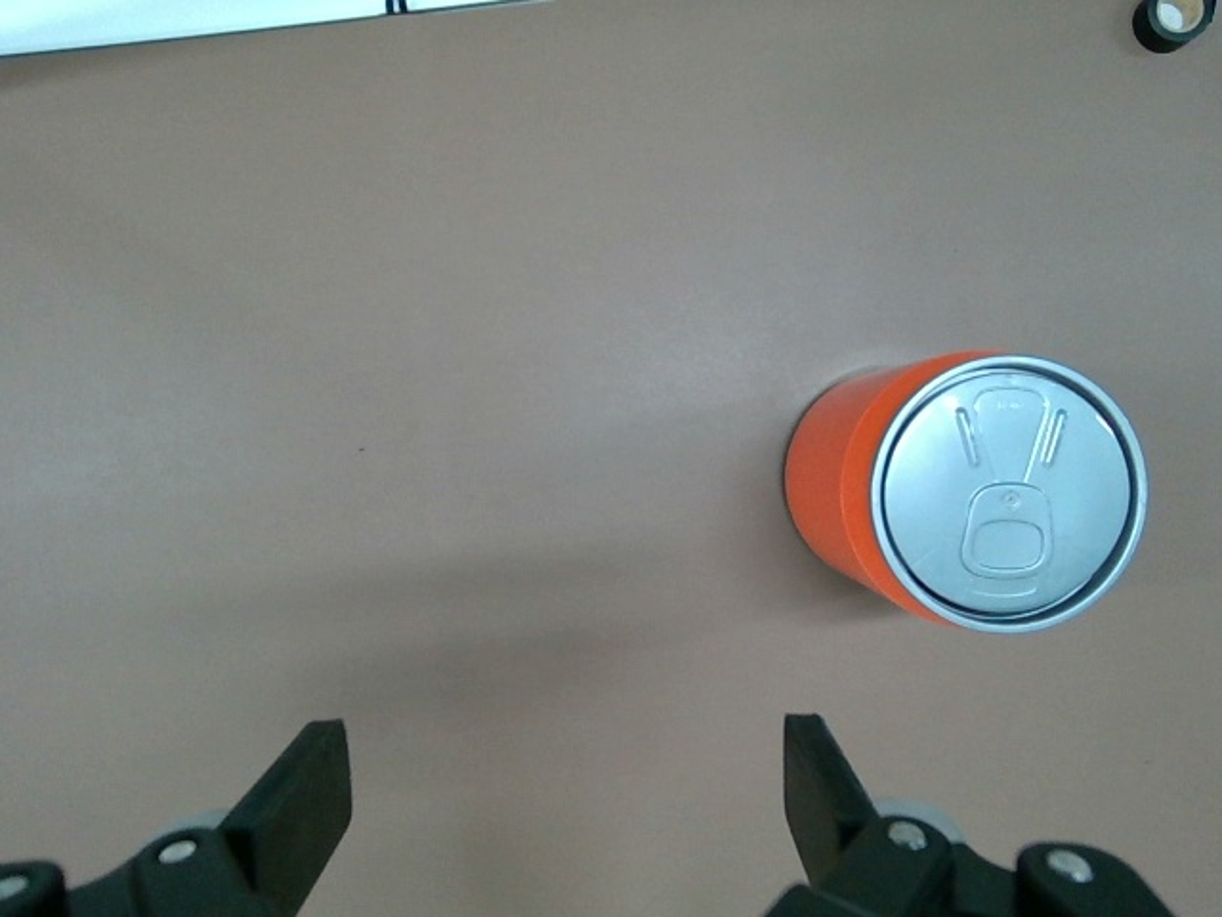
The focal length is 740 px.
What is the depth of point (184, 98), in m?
0.639
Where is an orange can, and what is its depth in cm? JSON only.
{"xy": [974, 482], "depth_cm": 43.6}
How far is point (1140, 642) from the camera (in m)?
0.641
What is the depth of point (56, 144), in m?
0.643
